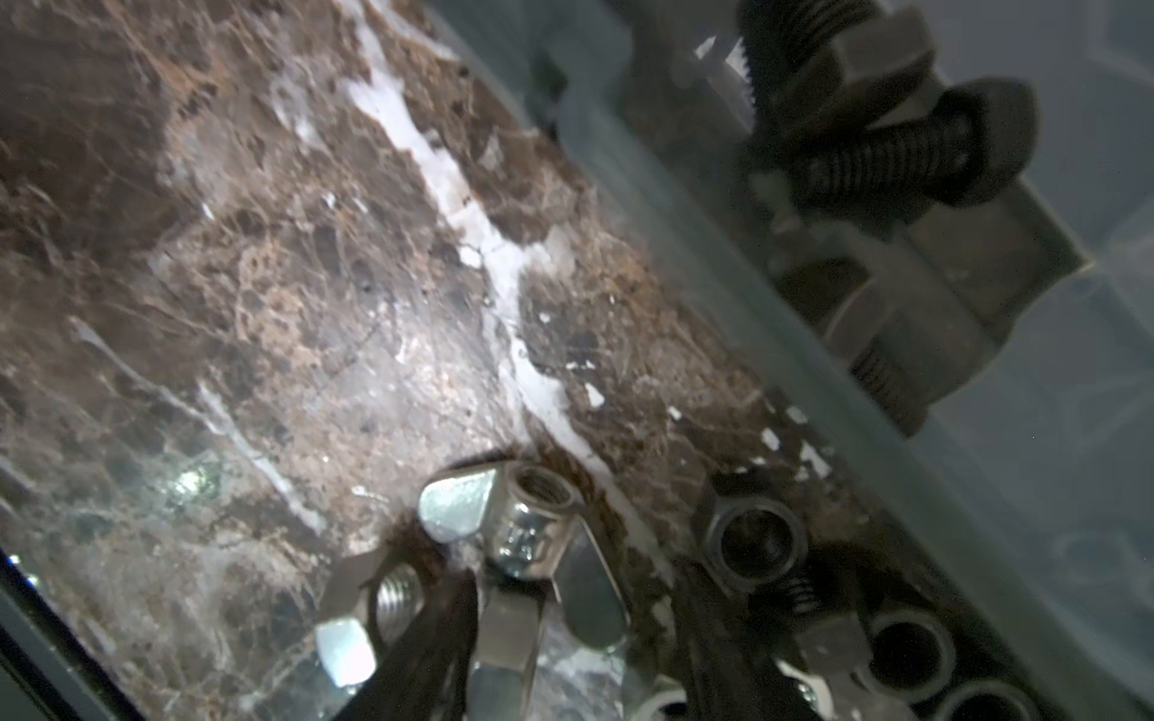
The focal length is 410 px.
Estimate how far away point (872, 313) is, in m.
0.065
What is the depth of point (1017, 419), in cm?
8.6
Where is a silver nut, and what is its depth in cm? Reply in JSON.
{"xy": [502, 669], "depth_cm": 8.0}
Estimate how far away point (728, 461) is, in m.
0.095
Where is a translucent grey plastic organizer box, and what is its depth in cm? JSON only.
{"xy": [1019, 486], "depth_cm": 8.8}
